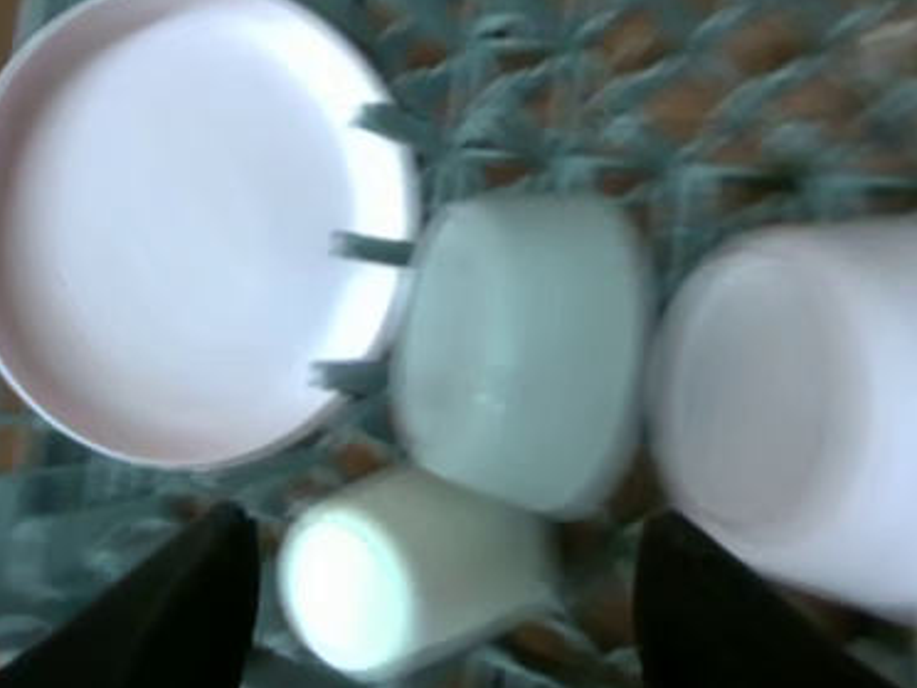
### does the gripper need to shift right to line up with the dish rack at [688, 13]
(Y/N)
Y

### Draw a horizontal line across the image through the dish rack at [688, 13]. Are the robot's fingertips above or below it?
below

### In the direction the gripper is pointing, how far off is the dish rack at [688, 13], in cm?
28.1 cm

